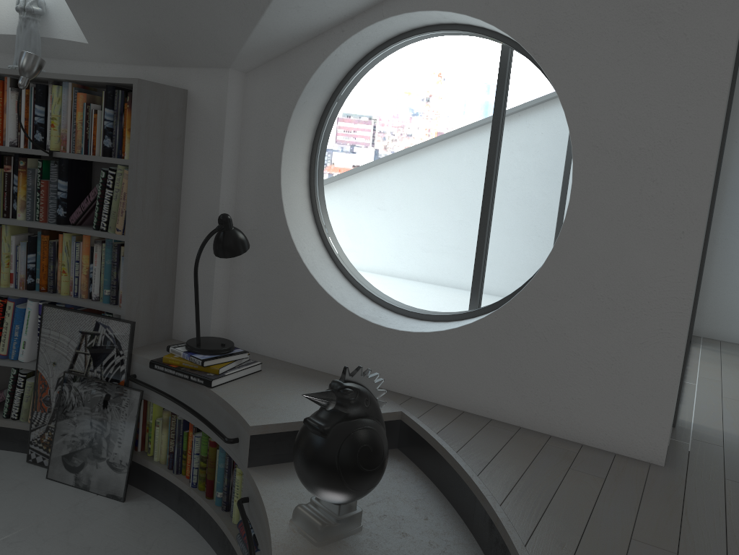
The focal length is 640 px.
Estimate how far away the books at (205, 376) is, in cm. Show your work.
Edge pixels: (149, 366), (261, 369)
Real span ≈ 54.7 cm
Span in pixels = √((261 − 149)² + (369 − 366)²) = 112 px
Distance from the camera = focal length × real span ÷ span in pixels = 640 × 54.7 ÷ 112 = 312.6 cm
